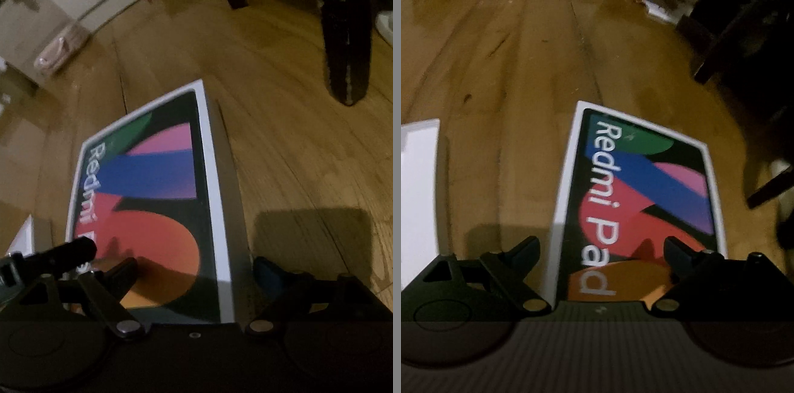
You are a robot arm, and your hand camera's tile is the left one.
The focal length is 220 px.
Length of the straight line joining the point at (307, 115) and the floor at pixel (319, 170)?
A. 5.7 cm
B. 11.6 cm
A.
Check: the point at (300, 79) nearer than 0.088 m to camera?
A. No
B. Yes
A.
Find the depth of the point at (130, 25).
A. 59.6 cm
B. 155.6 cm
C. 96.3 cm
A.
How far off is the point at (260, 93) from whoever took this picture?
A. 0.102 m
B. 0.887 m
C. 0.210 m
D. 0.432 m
C.
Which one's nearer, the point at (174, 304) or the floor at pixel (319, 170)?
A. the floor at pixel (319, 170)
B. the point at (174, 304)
B.
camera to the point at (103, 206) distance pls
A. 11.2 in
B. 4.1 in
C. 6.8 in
C.
